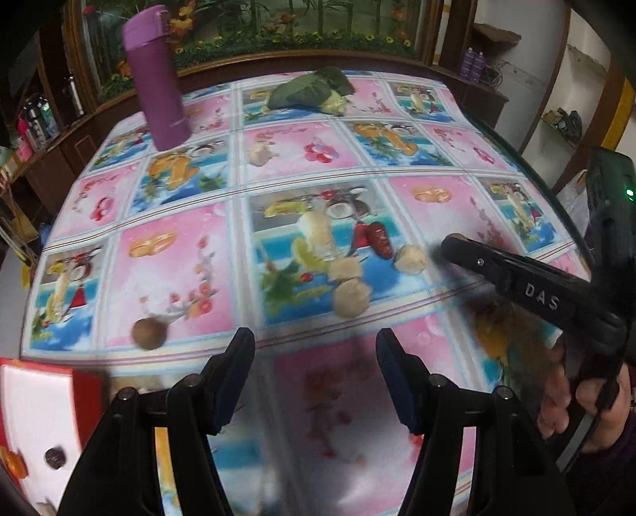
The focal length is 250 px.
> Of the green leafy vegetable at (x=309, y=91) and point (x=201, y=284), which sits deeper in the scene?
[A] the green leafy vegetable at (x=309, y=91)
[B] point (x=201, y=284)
[A] the green leafy vegetable at (x=309, y=91)
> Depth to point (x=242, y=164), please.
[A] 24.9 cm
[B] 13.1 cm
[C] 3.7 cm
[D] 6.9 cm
[A] 24.9 cm
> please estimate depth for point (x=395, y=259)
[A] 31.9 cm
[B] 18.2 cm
[B] 18.2 cm
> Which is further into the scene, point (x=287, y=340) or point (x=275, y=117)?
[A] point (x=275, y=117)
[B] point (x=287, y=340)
[A] point (x=275, y=117)
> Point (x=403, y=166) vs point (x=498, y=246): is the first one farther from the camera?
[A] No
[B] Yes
[B] Yes
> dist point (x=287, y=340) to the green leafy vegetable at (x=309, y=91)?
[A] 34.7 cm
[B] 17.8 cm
[A] 34.7 cm
